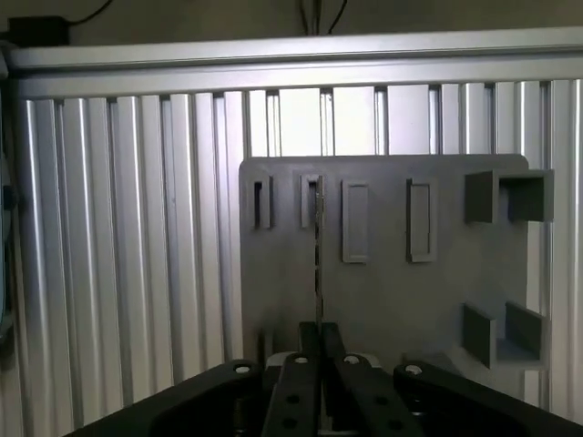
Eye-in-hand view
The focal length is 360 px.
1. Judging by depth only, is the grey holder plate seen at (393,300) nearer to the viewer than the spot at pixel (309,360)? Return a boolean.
False
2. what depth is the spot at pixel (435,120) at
About 26.4 centimetres.
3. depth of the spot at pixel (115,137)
Roughly 26.9 centimetres.
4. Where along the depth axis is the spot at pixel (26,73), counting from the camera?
It's roughly 27.0 centimetres from the lens.
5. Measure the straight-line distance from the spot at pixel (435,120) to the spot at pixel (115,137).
I'd say 24.0 centimetres.
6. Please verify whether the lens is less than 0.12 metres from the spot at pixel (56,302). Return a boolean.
False
